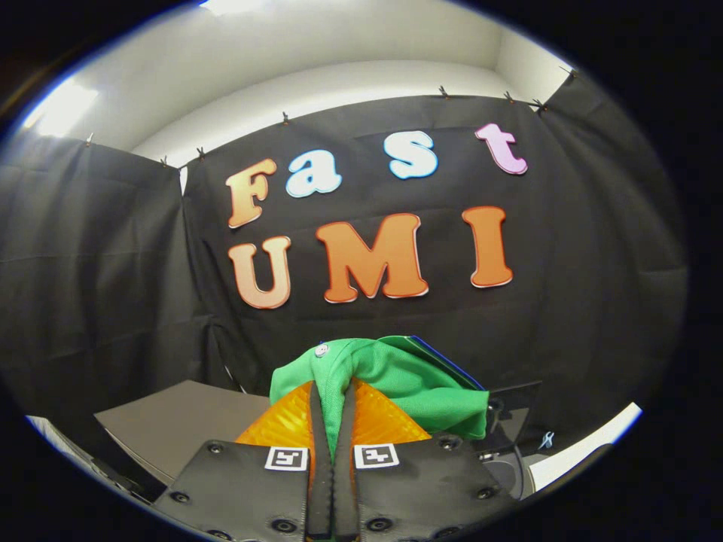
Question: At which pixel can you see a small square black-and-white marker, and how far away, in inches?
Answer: (286, 458), 2.1 inches

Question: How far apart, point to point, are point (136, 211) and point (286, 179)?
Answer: 30.1 inches.

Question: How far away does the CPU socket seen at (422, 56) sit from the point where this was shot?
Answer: Not in view.

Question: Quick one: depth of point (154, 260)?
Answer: 32.9 inches.

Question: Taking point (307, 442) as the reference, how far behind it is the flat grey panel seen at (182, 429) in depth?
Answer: 7.4 inches.

